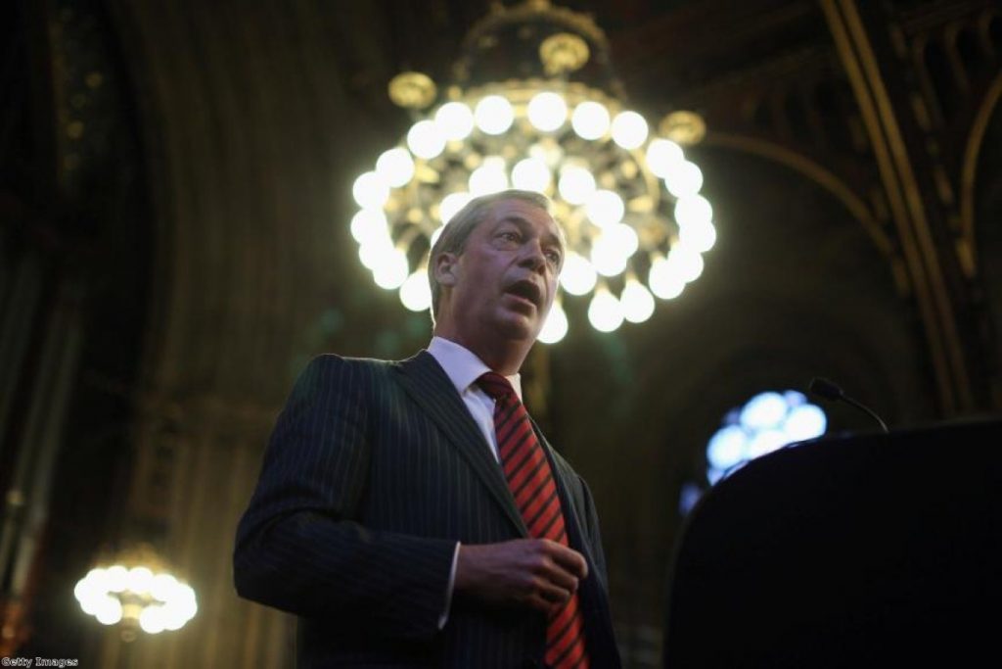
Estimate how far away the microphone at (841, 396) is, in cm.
193.5
